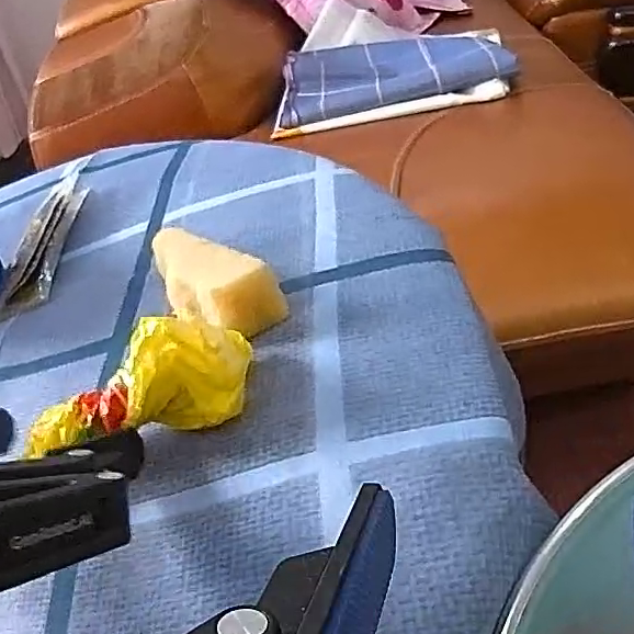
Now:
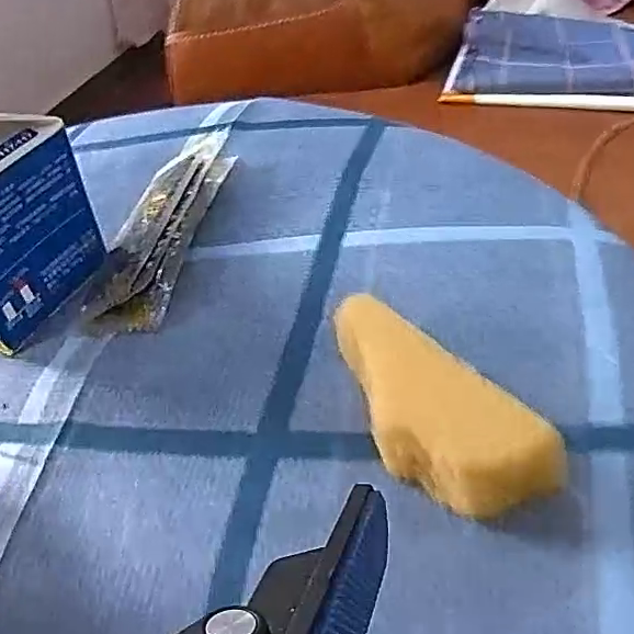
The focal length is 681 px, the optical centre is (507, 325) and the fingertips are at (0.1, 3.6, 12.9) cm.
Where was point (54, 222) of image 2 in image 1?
out of view
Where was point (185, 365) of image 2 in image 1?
[64, 317]
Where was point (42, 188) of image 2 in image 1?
out of view
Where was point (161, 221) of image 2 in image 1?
[38, 235]
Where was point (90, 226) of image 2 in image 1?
out of view
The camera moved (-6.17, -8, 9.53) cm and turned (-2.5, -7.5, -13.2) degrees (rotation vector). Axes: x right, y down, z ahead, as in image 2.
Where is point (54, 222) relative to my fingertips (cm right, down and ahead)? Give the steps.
Same point in image 1: out of view, so can't triangulate
Depth ≈ 24.0 cm
Right of the camera ≈ -19.3 cm
Down from the camera ≈ -4.4 cm
Offset = (right, down, depth) - fingertips = (-19.3, -4.4, 24.0) - (0.1, 3.6, 12.9) = (-19.4, -8.0, 11.1) cm
Would closing now pinch that exact spot? no
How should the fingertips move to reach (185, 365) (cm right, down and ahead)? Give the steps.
Same point in image 1: (64, 317)
Lens distortion: too large to triangulate
Depth ≈ 22.7 cm
Right of the camera ≈ -11.7 cm
Down from the camera ≈ 1.5 cm
Offset = (right, down, depth) - fingertips = (-11.7, 1.5, 22.7) - (0.1, 3.6, 12.9) = (-11.8, -2.1, 9.8) cm
Would closing now pinch that exact spot? no
